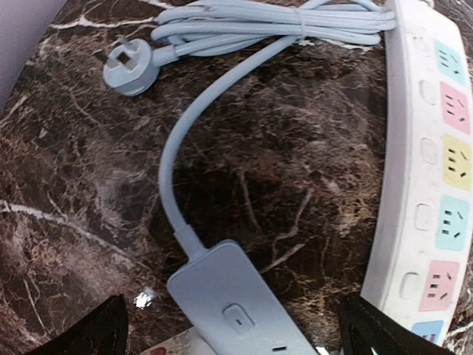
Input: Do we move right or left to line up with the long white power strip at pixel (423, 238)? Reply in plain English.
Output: The lateral correction needed for the long white power strip at pixel (423, 238) is to the right.
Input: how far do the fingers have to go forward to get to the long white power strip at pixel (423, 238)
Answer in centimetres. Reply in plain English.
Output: To be level with the long white power strip at pixel (423, 238), the gripper must still advance 3.2 cm.
